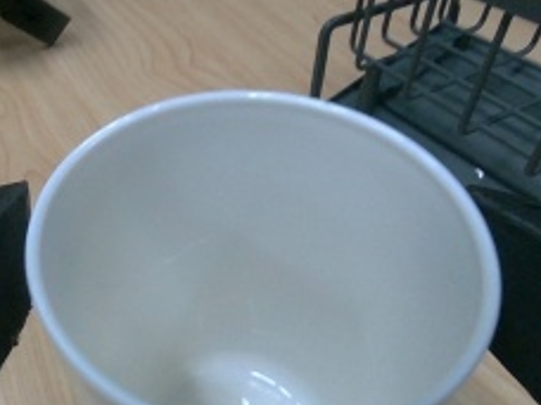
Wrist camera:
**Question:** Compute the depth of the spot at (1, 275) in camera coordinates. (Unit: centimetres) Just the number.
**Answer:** 8

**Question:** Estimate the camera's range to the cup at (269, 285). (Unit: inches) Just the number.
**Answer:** 6

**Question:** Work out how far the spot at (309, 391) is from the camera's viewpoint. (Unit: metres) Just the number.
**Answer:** 0.14

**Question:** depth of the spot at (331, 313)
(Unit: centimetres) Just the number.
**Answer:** 14

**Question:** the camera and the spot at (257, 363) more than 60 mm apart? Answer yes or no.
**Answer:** yes

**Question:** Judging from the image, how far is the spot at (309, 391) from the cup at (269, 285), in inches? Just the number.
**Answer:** 1

